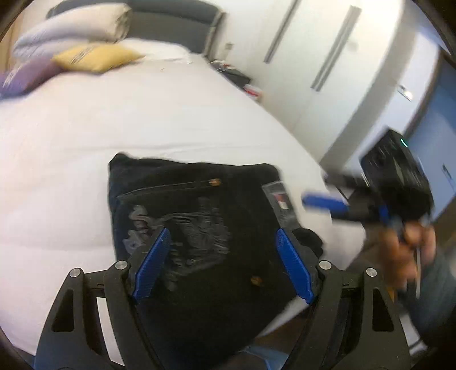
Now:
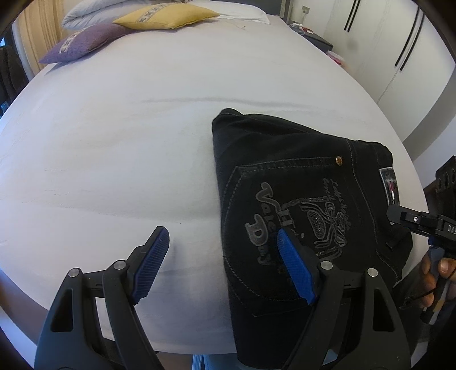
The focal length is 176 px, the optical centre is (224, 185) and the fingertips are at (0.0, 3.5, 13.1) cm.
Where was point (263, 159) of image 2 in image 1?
[138, 187]
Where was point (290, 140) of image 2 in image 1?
[165, 170]
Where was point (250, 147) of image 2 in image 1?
[128, 180]
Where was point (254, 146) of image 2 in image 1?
[131, 179]
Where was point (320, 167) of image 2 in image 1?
[194, 189]
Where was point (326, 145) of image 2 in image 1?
[202, 171]
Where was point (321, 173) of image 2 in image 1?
[196, 193]
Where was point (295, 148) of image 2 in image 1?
[170, 176]
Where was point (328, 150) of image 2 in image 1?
[204, 175]
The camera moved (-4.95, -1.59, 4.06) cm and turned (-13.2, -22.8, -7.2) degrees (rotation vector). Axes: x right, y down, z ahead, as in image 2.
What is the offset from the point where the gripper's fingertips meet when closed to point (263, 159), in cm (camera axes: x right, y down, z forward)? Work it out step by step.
In image 1: (138, 187)
Lens distortion: too large to triangulate
Depth by eye ≈ 15.1 cm
Right of the camera = (x − centre x) × depth / focal length = (263 − 224) × 15.1 / 176 = 3.3 cm
Down from the camera = (y − centre y) × depth / focal length = (159 − 185) × 15.1 / 176 = -2.2 cm
Offset = (right, down, depth) − fingertips = (3.3, -2.2, 15.1) − (0.0, 3.5, 13.1) = (3.3, -5.7, 2.0) cm
Between the fingers? no
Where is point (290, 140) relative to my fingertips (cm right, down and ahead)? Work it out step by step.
In image 1: (165, 170)
Lens distortion: too large to triangulate
Depth by eye ≈ 16.2 cm
Right of the camera ≈ 6.5 cm
Down from the camera ≈ -4.5 cm
Offset = (right, down, depth) − fingertips = (6.5, -4.5, 16.2) − (0.0, 3.5, 13.1) = (6.5, -8.0, 3.1) cm
Between the fingers? no
